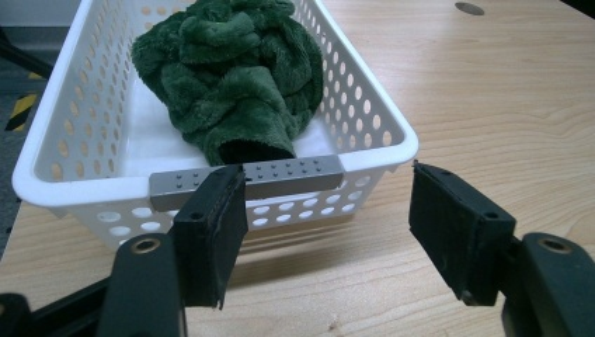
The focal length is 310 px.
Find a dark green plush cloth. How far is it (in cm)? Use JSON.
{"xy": [228, 59], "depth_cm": 19.2}
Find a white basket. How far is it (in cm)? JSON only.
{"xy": [104, 139], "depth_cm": 18.6}
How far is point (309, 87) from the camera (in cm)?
24.3
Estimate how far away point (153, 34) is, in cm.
18.6
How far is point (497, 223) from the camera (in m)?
0.068
